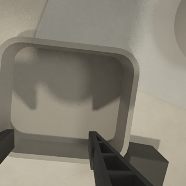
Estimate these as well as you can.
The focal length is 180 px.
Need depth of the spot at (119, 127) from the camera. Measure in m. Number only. 0.208
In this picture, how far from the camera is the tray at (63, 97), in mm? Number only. 209
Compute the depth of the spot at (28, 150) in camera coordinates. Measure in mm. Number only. 184
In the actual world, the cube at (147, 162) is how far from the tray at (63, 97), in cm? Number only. 11.5
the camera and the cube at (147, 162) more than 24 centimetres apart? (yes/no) No.
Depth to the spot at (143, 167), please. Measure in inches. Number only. 7.5
